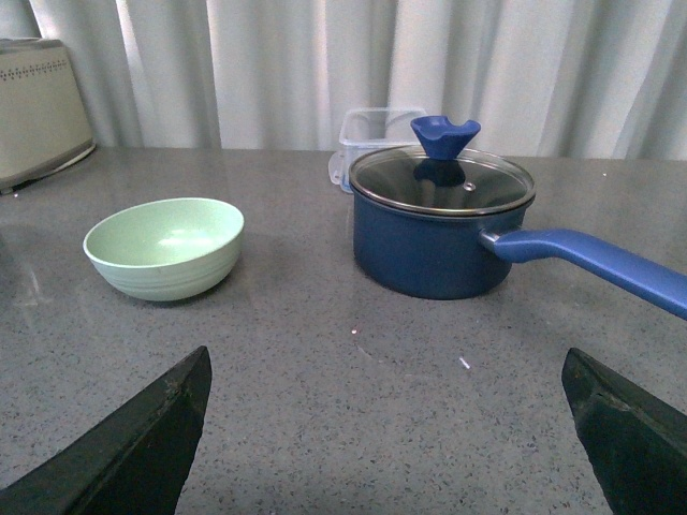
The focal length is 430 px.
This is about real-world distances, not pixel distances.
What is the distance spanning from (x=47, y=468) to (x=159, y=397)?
0.77 inches

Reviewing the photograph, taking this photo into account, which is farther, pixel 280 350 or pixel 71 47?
pixel 71 47

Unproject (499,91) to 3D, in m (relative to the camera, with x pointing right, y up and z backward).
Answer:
(0.258, 0.284, -0.703)

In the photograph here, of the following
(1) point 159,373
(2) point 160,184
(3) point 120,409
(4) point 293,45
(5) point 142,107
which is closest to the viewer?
(3) point 120,409

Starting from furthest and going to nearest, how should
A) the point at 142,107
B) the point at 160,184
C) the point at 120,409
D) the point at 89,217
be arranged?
1. the point at 142,107
2. the point at 160,184
3. the point at 89,217
4. the point at 120,409

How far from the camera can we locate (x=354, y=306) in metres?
0.374

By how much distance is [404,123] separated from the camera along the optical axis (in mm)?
736

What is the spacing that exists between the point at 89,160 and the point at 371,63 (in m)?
0.506

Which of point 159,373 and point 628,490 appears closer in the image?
point 628,490

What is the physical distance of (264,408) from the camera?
280 mm

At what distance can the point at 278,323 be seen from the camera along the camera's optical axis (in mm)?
355

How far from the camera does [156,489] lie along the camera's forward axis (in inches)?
3.01

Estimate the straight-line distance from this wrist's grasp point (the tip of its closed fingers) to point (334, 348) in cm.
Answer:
23.4

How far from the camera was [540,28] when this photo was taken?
0.650m

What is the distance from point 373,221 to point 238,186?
0.315 metres

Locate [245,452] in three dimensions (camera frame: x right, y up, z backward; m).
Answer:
(-0.059, -0.113, -0.253)

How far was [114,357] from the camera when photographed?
0.319 meters

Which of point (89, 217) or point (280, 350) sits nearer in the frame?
point (280, 350)

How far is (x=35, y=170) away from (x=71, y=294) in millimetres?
378

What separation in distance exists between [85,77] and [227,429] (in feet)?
2.411

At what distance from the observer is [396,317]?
0.362m

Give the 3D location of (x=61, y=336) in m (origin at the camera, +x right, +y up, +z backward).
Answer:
(-0.226, -0.059, -0.339)

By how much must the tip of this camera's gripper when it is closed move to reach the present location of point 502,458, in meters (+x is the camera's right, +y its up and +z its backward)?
(0.085, -0.092, -0.148)

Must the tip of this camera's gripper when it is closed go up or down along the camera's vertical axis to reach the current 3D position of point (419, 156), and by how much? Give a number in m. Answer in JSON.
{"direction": "up", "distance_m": 0.129}

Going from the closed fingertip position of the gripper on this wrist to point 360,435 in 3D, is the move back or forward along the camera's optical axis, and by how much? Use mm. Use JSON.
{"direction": "forward", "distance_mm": 162}

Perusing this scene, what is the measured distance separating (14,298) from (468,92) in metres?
0.691

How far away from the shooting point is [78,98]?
72.8 cm
